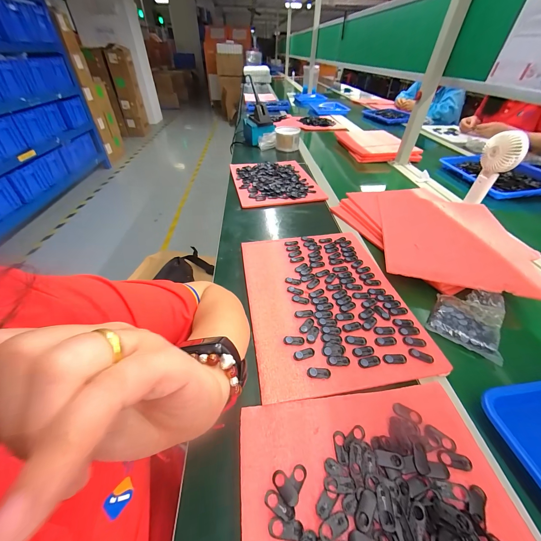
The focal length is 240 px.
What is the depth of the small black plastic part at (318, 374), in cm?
33.2
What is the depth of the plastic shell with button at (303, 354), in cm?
35.1
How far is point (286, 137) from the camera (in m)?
1.06
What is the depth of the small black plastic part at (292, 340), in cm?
36.8
